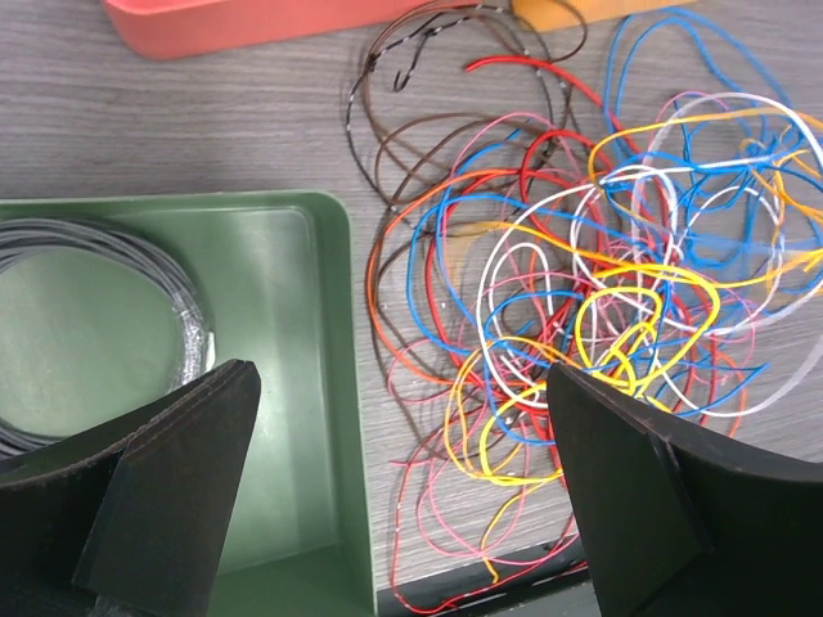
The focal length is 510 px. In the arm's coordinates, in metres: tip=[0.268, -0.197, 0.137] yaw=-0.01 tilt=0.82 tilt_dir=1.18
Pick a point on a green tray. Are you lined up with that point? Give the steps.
Green tray: at (271, 323)
Going straight down, the gripper lands at: (333, 329)
Offset right in the picture ≈ -0.023 m
Offset up in the picture ≈ -0.001 m
Picture right, in the arm's axes = (cos(yaw), sin(yaw)) = (cos(-0.01), sin(-0.01)) = (1.000, -0.010)
Picture up, in the arm's axes = (-sin(yaw), cos(yaw)) = (0.010, 1.000)
Move = offset right × picture right + offset up × picture up = -0.023 × (1.000, -0.010) + (-0.001) × (0.010, 1.000) = (-0.023, -0.001) m
Target = tip + move = (0.268, -0.197) + (-0.023, -0.001) = (0.245, -0.198) m
Length of the move = √((-0.023)² + (-0.001)²) = 0.023 m
Lined up (within 0.02 m)? 0.023 ≥ 0.02, so no
